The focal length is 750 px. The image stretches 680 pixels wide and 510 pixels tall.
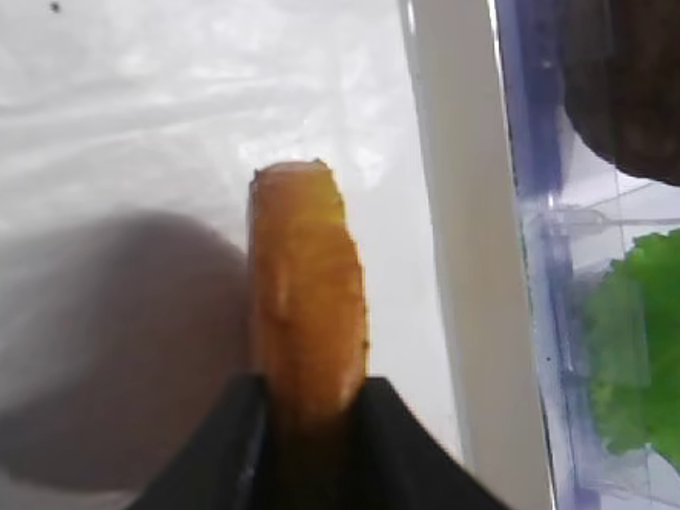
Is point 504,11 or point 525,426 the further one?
point 504,11

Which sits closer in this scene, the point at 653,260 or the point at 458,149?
the point at 458,149

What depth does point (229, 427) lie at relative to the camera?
97 mm

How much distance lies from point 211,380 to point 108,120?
6.9 cm

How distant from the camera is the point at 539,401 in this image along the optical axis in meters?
0.245

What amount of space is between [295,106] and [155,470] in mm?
101

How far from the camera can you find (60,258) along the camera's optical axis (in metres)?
0.164

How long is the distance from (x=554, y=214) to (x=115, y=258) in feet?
0.591

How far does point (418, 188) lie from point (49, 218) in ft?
0.379

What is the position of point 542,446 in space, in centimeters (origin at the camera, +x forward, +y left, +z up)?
(24.6, -6.5, -6.2)

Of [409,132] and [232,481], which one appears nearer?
[232,481]

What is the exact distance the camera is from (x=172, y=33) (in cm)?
18.1

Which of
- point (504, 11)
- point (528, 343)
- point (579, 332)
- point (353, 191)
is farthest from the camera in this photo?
point (579, 332)

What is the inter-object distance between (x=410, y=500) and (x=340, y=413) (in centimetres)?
2.9

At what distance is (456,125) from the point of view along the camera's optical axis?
23.7cm

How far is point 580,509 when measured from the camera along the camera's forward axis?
1.013 feet

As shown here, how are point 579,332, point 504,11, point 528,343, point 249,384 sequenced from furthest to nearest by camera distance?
point 579,332 → point 504,11 → point 528,343 → point 249,384

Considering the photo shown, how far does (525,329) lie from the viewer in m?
0.242

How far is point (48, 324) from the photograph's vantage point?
0.535 ft

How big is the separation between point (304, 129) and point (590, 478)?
19.5 centimetres

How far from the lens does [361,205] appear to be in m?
0.221

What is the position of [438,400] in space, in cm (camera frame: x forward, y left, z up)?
(24.5, -3.2, -4.7)

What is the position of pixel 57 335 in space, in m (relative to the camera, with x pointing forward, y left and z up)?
(0.164, 0.063, -0.018)
